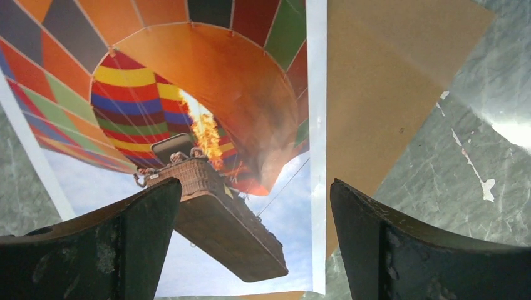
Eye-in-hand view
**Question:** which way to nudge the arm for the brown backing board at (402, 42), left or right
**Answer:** Right

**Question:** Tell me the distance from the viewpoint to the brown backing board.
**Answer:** 226 mm

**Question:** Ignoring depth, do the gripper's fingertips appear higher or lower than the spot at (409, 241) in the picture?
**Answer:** Higher

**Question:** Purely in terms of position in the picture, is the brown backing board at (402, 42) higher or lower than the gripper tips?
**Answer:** Higher

